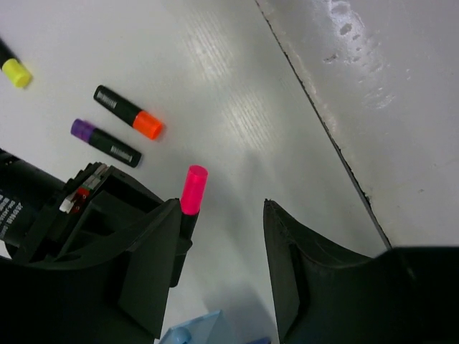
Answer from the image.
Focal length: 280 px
1. Before the grasp: does the highlighter @ (120, 107) fit within a 50 millimetres grip aperture?
[A] No
[B] Yes
B
